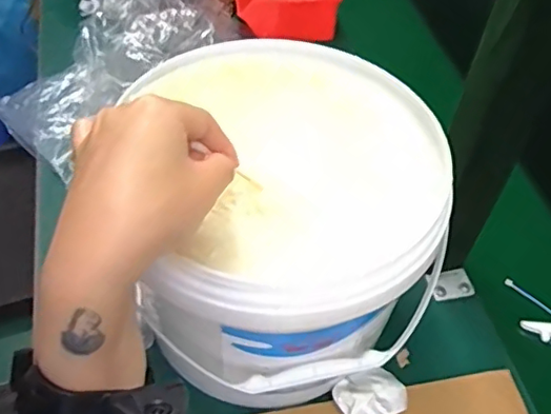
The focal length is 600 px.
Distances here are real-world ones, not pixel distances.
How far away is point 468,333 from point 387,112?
0.724 ft

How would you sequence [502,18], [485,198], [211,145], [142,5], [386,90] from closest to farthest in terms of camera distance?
[211,145]
[502,18]
[386,90]
[485,198]
[142,5]

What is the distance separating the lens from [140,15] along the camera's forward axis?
2.365 ft

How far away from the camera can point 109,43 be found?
0.674 m

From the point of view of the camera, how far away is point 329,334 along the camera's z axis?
1.245ft

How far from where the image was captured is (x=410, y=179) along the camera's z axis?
382 millimetres

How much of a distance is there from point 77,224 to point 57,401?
8.1 cm

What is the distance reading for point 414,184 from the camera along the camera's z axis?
377 mm

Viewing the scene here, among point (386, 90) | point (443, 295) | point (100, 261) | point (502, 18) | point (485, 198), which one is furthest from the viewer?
point (443, 295)

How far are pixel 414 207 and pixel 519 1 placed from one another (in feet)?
0.462

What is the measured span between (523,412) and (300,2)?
544 mm

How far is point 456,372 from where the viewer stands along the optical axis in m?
0.486

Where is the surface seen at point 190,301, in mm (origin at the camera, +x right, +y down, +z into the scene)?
(-47, 53, 331)

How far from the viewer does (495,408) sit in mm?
455

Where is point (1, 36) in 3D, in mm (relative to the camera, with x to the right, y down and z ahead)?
(-525, -326, 1191)

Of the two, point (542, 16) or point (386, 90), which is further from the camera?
point (386, 90)

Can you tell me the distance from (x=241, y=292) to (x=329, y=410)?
0.589ft

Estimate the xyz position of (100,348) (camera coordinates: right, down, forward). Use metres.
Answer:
(-0.078, 0.063, 0.268)

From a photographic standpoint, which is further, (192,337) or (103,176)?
(192,337)

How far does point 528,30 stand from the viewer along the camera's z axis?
1.214 ft

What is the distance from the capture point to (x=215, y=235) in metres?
0.370

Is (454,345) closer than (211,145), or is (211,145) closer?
(211,145)

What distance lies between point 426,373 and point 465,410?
0.044 metres
